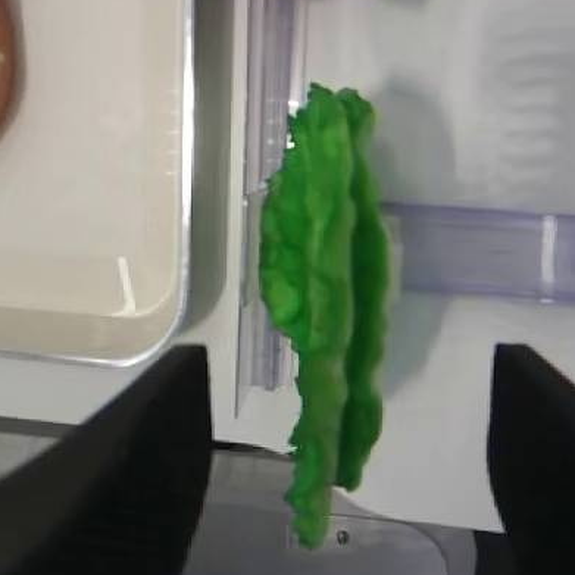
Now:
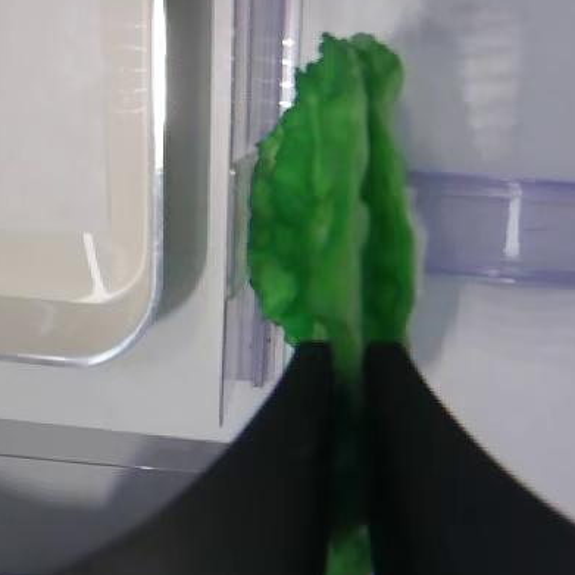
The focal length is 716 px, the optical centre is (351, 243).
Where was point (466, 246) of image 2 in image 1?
[446, 267]
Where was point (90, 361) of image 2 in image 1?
[122, 363]
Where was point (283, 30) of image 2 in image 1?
[289, 87]
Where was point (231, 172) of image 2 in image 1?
[244, 203]
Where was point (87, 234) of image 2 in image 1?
[121, 258]
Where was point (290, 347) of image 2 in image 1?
[297, 355]
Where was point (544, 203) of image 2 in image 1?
[511, 229]
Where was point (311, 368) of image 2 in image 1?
on the gripper
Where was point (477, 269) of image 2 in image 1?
[457, 286]
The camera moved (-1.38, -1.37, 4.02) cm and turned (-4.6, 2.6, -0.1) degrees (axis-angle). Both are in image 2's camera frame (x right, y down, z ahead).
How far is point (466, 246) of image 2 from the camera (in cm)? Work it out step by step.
Same point in image 1: (446, 267)
Lens distortion: small
Without the rotation = (446, 267) rotated by (4.6, -2.6, 0.1) degrees = (413, 210)
Shift in x = 413 - 466 = -53 px
Pixels from centre = 413 - 351 = 62 px
Depth = (focal length * move right - pixels from centre * move ahead) / shift = (716 * (-1.38) - 62 * 4.02) / (-53) = (-988.08 - 249.24) / (-53) = -1237.32 / (-53) = 23.3 cm
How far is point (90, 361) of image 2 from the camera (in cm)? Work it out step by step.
Same point in image 1: (122, 363)
Lens distortion: small
Without the rotation = (122, 363) rotated by (4.6, -2.6, 0.1) degrees = (88, 306)
Shift in y = 306 - 361 = -55 px
Pixels from centre = 306 - 243 = 63 px
Depth = (focal length * move down - pixels from centre * move ahead) / shift = (716 * (-1.37) - 63 * 4.02) / (-55) = (-980.92 - 253.26) / (-55) = -1234.18 / (-55) = 22.4 cm
